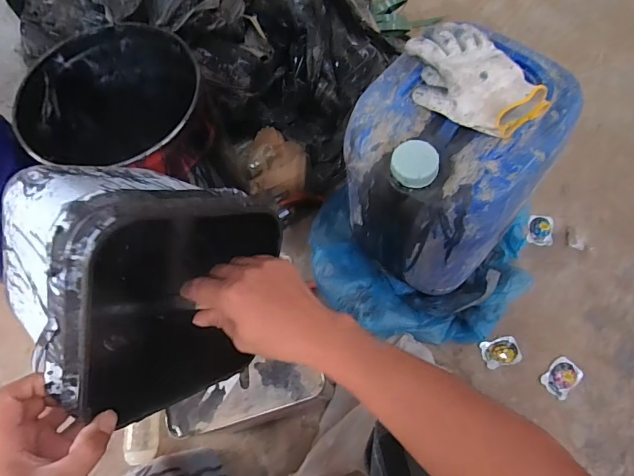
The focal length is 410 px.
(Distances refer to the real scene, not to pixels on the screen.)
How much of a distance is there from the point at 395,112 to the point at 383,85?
47 mm

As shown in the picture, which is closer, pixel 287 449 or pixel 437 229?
pixel 437 229

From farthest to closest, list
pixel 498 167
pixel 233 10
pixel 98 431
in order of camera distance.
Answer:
pixel 233 10, pixel 498 167, pixel 98 431

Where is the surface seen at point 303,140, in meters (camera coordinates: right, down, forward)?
(-0.028, -0.235, 0.993)

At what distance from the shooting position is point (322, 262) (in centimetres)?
81.0

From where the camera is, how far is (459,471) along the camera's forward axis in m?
0.332

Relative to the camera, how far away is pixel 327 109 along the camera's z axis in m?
0.884

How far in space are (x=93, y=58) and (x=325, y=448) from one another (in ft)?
2.608

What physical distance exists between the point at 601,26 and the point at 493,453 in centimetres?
122.3

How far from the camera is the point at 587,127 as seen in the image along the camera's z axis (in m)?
0.973

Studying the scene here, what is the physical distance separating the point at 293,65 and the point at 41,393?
0.730 metres

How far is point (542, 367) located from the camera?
769 millimetres

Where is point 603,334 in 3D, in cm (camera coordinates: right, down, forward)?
(57.4, 19.2, 78.2)

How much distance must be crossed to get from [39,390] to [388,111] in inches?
19.57

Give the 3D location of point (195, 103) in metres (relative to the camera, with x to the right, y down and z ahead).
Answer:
(-0.186, -0.208, 0.653)

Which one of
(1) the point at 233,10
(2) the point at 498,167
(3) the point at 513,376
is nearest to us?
(2) the point at 498,167

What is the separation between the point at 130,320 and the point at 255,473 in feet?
1.399

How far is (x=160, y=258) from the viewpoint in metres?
0.573

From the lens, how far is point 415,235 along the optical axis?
617mm

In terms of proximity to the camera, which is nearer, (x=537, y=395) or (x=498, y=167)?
(x=498, y=167)

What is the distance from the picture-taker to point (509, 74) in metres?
0.528

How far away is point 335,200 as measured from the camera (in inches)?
35.90

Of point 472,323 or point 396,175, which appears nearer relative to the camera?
point 396,175
